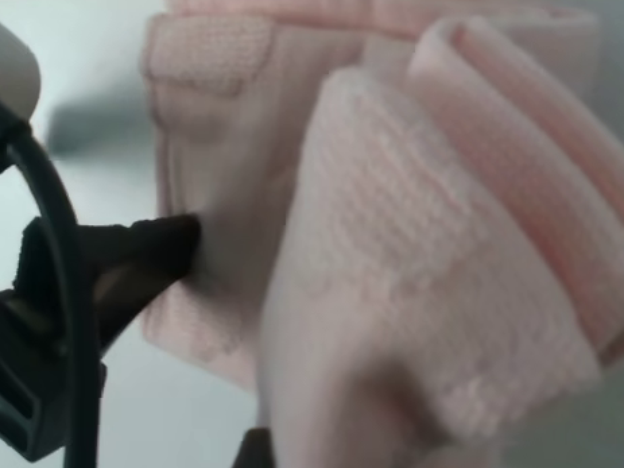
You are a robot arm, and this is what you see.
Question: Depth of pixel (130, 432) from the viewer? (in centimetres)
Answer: I'd estimate 30.0 cm.

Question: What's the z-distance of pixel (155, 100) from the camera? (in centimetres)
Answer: Somewhere near 25.9 cm.

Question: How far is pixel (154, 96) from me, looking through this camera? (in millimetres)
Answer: It's 258 mm away.

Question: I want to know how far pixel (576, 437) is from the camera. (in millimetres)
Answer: Around 203 mm.

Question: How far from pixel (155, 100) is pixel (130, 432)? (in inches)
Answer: I'd say 4.9 in.

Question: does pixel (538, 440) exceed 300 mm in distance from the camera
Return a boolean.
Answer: False

